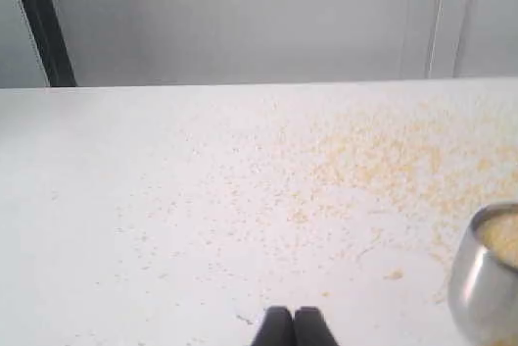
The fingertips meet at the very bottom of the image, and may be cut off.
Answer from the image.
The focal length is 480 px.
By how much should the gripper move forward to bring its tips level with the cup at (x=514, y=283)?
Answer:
around 14.6 centimeters
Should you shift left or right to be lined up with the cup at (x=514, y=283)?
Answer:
right
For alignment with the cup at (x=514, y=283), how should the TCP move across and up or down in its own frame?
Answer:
12.9 centimeters right, then 6.4 centimeters down
